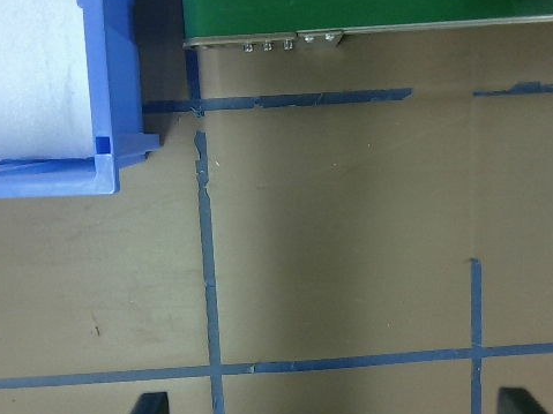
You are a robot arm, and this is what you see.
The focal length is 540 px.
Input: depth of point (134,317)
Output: Around 48.3 centimetres
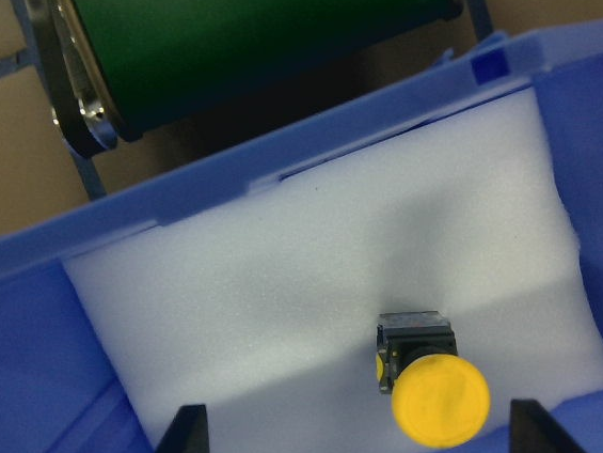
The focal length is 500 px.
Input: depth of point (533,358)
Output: Around 26.6 centimetres
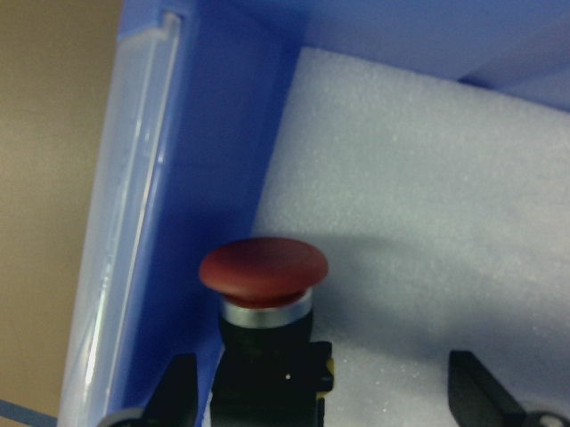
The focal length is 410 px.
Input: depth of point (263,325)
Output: Around 11.8 centimetres
